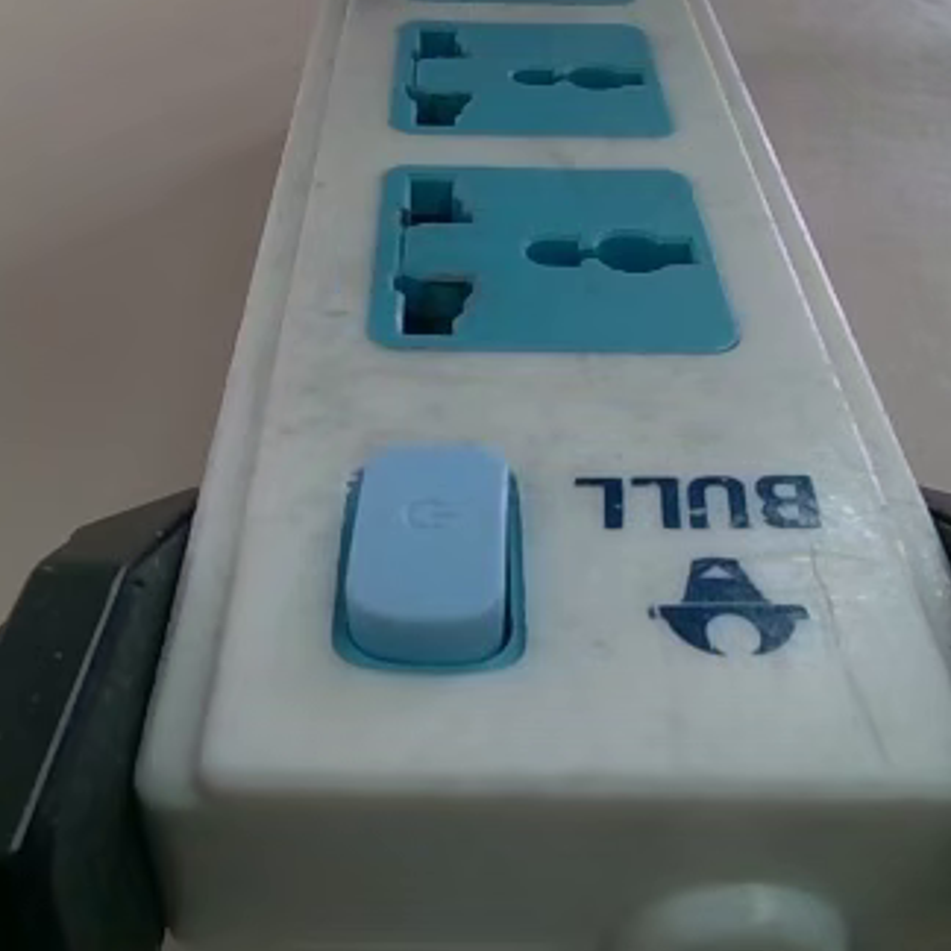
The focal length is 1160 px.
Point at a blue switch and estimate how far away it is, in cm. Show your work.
Location: (430, 550)
Endpoints: (344, 554), (515, 554)
Span in pixels = 515 - 344 = 171 px
Real span ~ 1.1 cm
Depth = focal length * real span / span in pixels = 1160 * 1.1 / 171 = 7.5 cm
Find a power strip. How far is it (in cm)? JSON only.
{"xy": [573, 691], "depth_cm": 7.2}
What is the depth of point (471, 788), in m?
0.068
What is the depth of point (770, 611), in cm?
7.7
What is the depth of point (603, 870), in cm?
7.2
